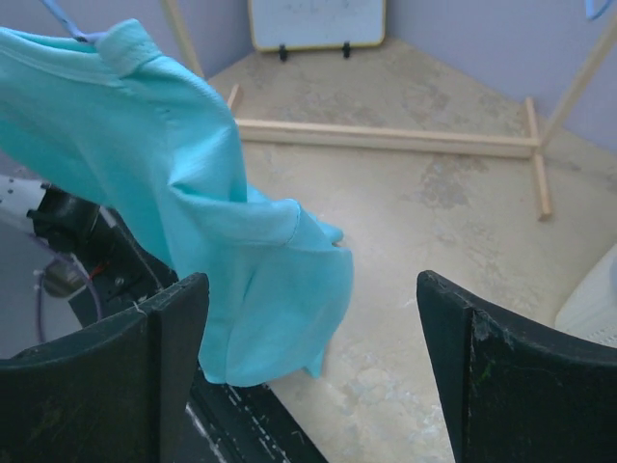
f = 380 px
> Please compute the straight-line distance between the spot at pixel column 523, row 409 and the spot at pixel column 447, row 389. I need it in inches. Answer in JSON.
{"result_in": 1.7}
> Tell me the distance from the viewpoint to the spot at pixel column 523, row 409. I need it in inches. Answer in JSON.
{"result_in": 2.9}
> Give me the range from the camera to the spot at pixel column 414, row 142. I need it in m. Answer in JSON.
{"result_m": 0.686}
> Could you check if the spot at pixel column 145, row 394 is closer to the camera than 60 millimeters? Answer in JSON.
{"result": false}
